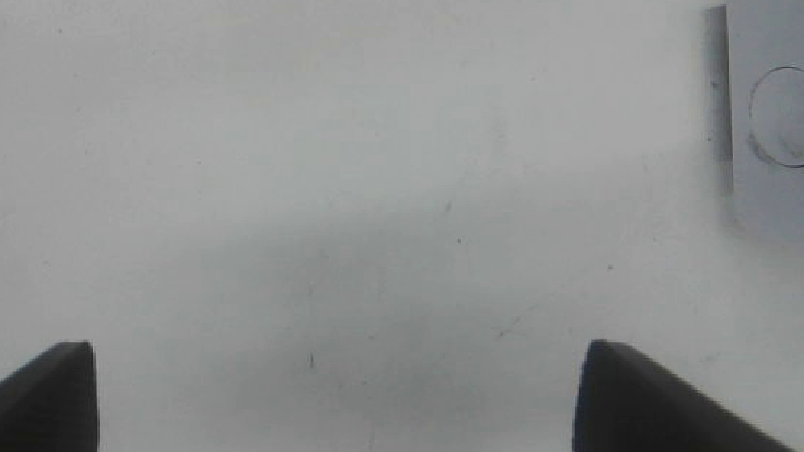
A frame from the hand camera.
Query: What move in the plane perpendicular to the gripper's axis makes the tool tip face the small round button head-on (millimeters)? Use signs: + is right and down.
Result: [+159, -13]
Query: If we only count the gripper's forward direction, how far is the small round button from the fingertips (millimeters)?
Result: 153
